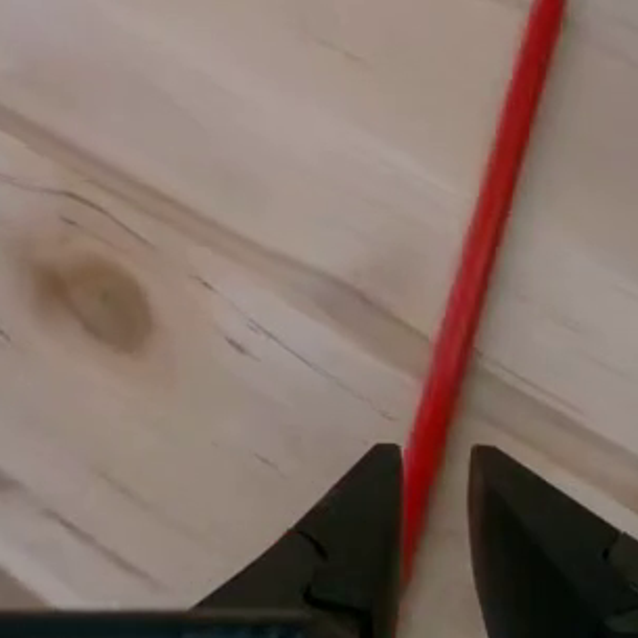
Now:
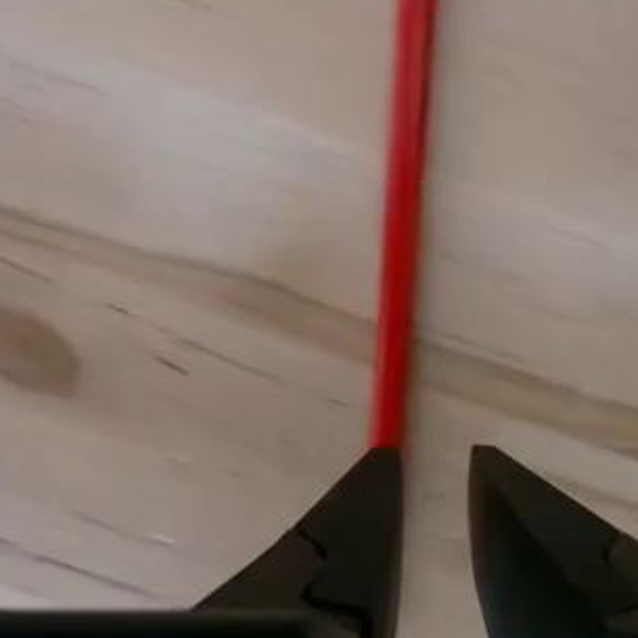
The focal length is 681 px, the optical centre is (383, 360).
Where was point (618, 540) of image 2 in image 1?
on the gripper
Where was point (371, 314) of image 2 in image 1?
[434, 333]
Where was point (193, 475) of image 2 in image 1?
[226, 459]
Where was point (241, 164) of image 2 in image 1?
[352, 181]
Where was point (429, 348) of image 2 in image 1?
[485, 378]
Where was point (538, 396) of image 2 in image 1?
[584, 448]
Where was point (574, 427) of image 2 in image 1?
[615, 488]
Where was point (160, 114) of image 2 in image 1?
[293, 129]
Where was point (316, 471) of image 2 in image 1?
hidden
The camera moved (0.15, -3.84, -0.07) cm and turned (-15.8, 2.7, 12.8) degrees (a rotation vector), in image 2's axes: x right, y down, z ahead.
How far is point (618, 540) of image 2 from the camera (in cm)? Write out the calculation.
Same point in image 1: it moves with the camera, so can't triangulate
Estimated depth ≈ 7.1 cm
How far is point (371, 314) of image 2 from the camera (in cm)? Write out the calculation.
Same point in image 1: (434, 333)
Lens distortion: small
Without the rotation = (434, 333) rotated by (15.8, -2.7, -12.8) degrees = (374, 132)
Shift in y = 132 - 314 = -182 px
Pixels from centre = 132 - 360 = -228 px
Depth = (focal length · move down - pixels from centre · move ahead) / shift = (681 · (-3.84) - (-228) · (-0.07)) / (-182) = (-2615.04 - 15.96) / (-182) = -2631 / (-182) = 14.5 cm
